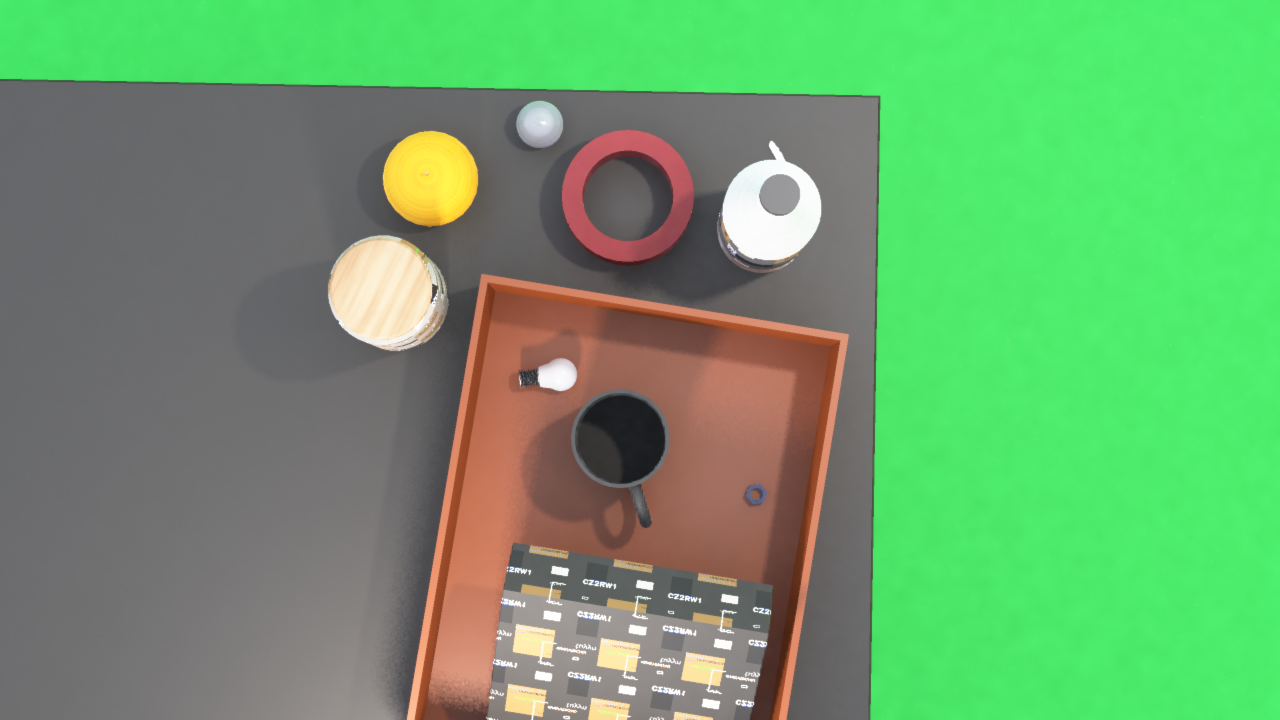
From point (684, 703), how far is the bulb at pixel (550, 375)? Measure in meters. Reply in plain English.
About 0.30 m.

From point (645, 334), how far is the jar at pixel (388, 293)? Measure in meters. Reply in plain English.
About 0.26 m.

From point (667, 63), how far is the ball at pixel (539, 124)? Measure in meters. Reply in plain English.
About 0.70 m.

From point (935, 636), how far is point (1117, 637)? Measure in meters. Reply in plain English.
About 0.20 m.

